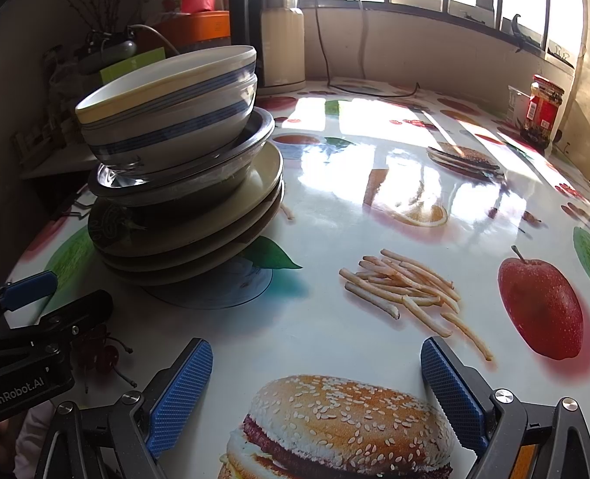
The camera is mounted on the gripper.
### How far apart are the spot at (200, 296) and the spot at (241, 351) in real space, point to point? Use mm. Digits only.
42

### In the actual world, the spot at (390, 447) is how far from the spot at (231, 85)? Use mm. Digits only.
173

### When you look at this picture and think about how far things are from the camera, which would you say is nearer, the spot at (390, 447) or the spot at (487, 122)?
spot at (390, 447)

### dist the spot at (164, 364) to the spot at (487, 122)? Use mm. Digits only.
572

